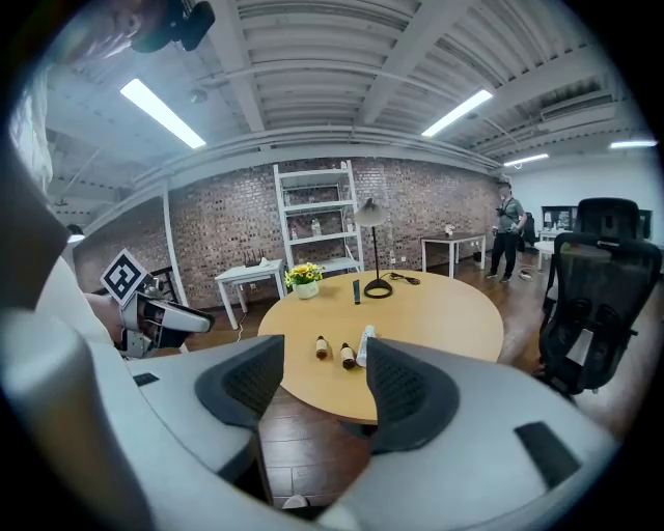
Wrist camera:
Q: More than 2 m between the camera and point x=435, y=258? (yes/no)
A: Yes.
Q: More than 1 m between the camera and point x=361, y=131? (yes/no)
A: Yes.
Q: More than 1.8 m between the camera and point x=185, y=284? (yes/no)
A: Yes.
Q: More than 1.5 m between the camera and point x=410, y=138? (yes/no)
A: Yes.
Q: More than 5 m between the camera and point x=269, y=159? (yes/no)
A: No.
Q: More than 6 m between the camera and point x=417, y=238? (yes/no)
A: No.
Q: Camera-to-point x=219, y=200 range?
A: 2.29 m.
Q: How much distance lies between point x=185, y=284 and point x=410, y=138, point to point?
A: 4.97 m.
